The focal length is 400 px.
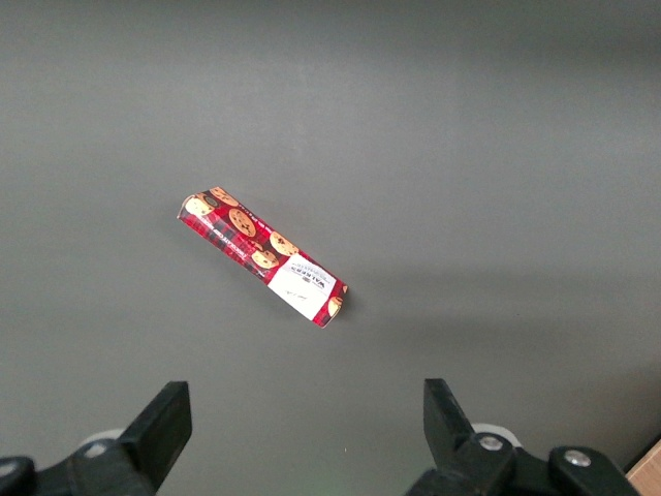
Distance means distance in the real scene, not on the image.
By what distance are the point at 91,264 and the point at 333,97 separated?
0.41 metres

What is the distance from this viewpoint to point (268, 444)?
639 millimetres

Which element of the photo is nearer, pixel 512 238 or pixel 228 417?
pixel 512 238

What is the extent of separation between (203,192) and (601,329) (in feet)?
1.98

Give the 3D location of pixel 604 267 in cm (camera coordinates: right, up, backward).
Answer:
(38.9, -2.0, -57.0)

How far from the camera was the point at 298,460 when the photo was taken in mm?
646

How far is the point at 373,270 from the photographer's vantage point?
1.877 ft

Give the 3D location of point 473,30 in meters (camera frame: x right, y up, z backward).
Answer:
(0.176, 0.280, -0.499)

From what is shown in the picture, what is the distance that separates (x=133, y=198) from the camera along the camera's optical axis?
0.55 meters

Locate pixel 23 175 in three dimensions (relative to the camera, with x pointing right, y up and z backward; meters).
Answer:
(-0.421, 0.106, -0.540)

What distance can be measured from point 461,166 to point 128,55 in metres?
0.46

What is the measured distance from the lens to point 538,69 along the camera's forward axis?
1.672ft

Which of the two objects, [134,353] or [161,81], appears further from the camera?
[134,353]

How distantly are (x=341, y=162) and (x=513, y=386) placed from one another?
43.0cm

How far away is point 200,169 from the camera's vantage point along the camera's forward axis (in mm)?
540

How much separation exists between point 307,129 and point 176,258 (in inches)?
10.11

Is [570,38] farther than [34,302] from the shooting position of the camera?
No

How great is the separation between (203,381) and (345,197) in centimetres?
35.4

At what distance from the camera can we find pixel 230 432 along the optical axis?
2.078 feet

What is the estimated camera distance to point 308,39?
50.4 cm

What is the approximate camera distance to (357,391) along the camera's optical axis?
616 millimetres
